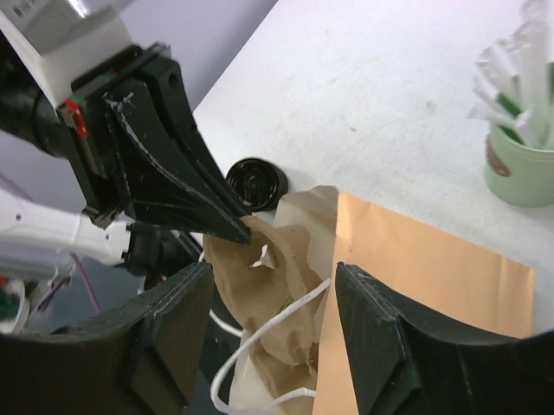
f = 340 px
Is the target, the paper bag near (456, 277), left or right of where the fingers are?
right

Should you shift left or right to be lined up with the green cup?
right

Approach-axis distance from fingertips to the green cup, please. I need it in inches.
7.4

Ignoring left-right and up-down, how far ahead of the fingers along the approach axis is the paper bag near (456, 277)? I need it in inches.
2.6

